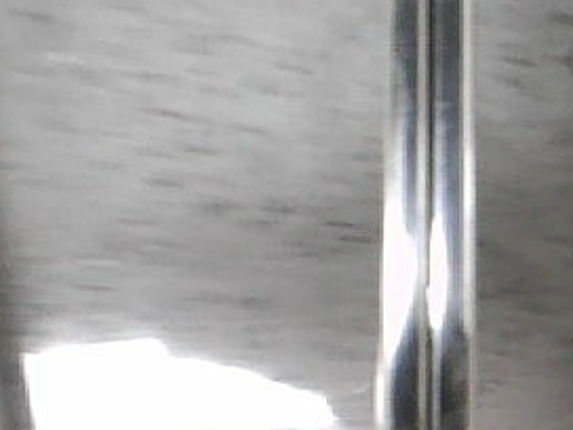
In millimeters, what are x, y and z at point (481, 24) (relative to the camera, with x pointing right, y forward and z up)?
(32, 169, 31)

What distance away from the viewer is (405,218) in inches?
4.46

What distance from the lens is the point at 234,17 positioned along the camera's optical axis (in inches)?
6.84

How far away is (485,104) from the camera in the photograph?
0.170 metres

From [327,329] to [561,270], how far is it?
0.041m

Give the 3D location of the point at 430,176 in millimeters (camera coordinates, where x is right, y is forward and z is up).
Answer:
(16, 114, 4)

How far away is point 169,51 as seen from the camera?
0.176 m

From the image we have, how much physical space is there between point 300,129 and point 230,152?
1.2 cm

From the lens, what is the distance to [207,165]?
0.177 m

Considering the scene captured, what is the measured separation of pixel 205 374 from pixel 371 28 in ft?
0.213

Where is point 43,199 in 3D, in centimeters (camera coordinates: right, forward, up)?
(-4.0, 18.1, 0.2)

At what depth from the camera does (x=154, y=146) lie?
178mm

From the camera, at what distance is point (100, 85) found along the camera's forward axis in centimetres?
17.8

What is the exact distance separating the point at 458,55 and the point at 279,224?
0.070 m

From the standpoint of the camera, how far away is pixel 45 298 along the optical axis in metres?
0.183

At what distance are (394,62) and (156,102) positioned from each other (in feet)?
0.218

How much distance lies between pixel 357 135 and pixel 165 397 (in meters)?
0.056

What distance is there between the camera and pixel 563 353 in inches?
6.79
